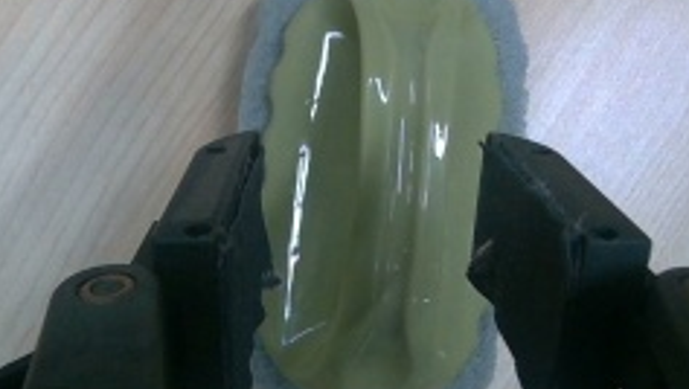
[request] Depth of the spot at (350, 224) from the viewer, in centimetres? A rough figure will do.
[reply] 15
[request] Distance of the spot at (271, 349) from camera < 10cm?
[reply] No.
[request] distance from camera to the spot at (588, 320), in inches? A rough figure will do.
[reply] 3
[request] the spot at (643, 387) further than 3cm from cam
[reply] Yes.
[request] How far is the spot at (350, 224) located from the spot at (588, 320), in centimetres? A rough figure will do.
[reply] 8
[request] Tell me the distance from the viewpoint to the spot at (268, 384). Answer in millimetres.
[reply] 172
